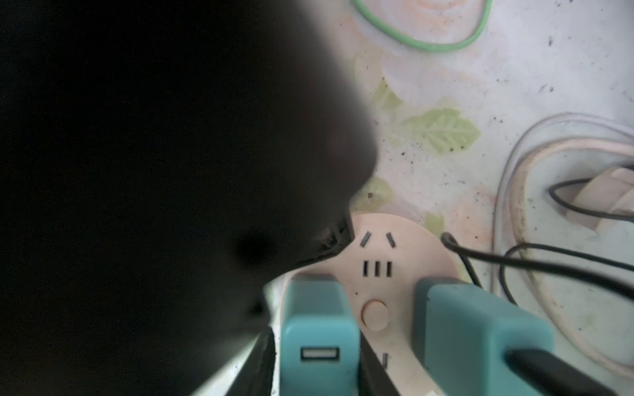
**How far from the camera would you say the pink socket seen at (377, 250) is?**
That's 0.116 metres.

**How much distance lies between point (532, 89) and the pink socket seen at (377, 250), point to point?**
They're about 0.153 metres apart.

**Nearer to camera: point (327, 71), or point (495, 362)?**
Point (495, 362), by the look of it.

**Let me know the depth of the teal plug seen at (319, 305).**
Looks like 0.079 metres.

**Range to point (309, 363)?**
About 0.070 metres from the camera.

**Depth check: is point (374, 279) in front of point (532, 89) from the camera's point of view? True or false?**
true

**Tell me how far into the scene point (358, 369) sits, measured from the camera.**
About 0.070 metres.

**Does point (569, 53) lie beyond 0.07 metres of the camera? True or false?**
true

